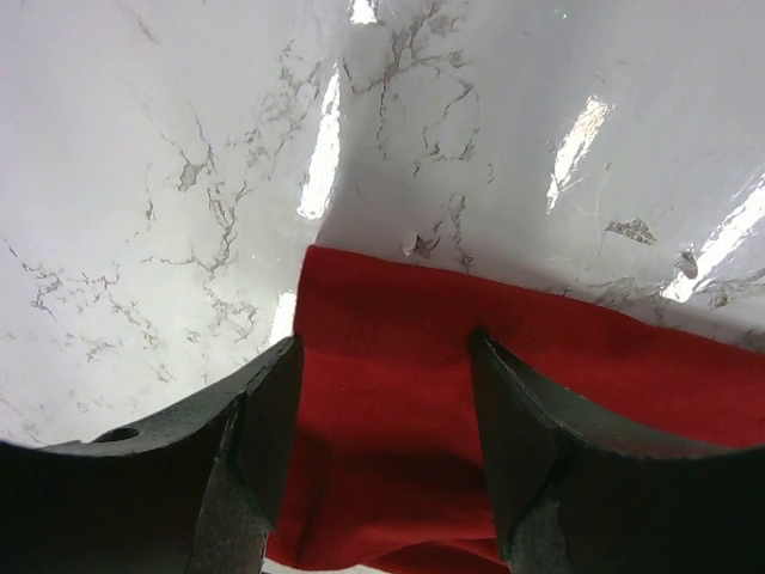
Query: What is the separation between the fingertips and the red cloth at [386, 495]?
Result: Approx. 0.06 m.
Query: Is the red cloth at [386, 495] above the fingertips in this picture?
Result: No.
